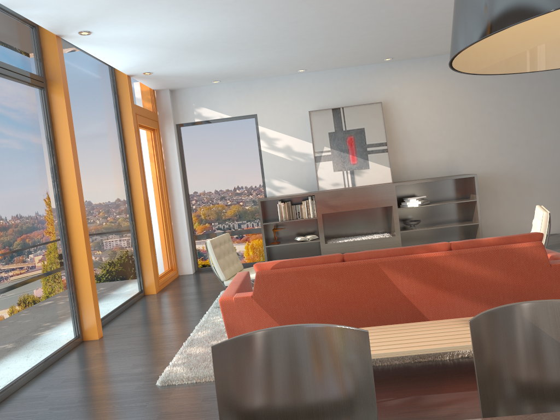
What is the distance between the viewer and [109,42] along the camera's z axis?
5.35 m

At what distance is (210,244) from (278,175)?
293 cm

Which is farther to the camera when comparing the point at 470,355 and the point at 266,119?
the point at 266,119

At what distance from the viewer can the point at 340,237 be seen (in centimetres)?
759

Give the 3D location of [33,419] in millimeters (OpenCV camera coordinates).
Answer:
(-1691, 1469, 3329)

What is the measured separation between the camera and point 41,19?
445 cm

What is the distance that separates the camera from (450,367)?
337cm

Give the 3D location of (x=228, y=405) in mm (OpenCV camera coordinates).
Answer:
(-156, 608, 1476)

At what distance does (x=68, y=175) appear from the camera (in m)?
4.97

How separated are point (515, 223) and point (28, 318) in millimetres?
7281

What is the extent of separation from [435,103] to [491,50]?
7527mm

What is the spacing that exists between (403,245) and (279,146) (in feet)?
8.71

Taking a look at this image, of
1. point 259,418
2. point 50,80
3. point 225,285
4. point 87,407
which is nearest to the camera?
point 259,418

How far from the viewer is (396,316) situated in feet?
11.5

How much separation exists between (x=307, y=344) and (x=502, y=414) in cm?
62

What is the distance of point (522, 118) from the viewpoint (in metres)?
7.98

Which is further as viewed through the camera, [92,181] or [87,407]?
[92,181]

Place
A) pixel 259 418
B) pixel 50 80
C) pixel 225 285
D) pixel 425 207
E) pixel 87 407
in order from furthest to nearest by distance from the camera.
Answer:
pixel 425 207 → pixel 225 285 → pixel 50 80 → pixel 87 407 → pixel 259 418

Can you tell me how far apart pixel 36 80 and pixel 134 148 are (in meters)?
2.21

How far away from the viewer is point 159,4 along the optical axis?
174 inches

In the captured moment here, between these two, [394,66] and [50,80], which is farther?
[394,66]

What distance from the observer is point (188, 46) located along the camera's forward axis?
584cm

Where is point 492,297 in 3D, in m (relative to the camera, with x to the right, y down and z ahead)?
(1.51, 0.65, 3.44)
